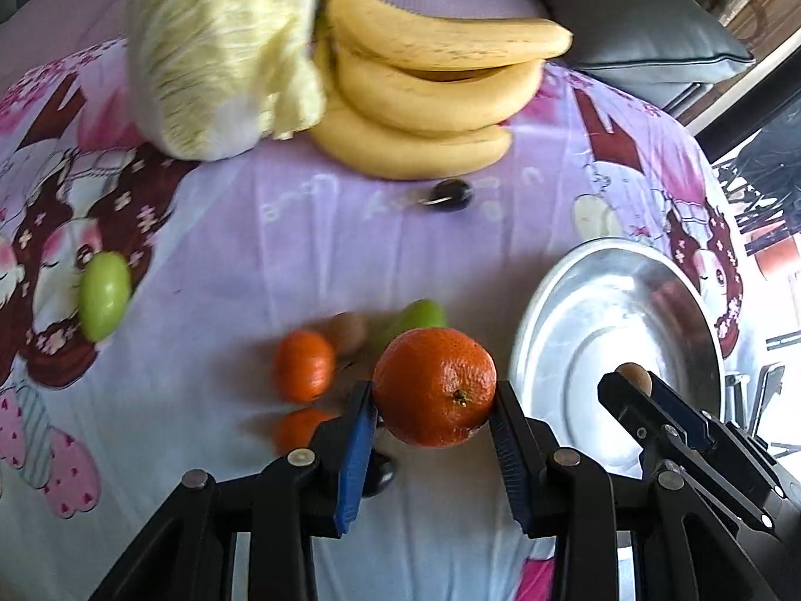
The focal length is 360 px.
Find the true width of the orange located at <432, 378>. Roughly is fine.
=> 4 cm.
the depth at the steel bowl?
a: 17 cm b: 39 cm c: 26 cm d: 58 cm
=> c: 26 cm
